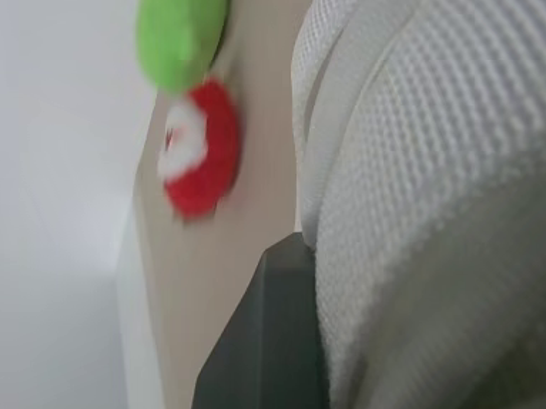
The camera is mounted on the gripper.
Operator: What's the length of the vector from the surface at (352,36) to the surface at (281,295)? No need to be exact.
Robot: 4 cm
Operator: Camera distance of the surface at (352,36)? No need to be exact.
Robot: 8 cm
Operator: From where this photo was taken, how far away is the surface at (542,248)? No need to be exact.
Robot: 6 cm
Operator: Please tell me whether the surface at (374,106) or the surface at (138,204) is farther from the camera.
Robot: the surface at (138,204)
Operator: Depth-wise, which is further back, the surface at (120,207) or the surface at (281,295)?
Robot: the surface at (120,207)
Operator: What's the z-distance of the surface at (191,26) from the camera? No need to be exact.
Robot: 38 cm
